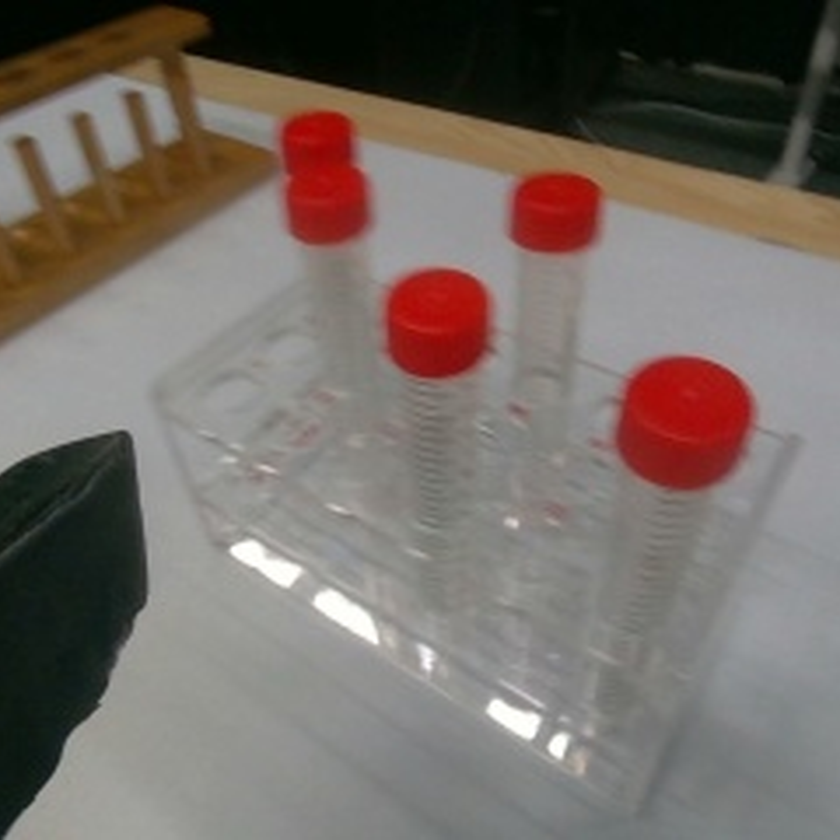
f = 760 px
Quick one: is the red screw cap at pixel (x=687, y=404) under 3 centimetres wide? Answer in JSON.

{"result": true}

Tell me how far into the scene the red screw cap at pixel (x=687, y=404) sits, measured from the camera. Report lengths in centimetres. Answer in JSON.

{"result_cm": 12.4}

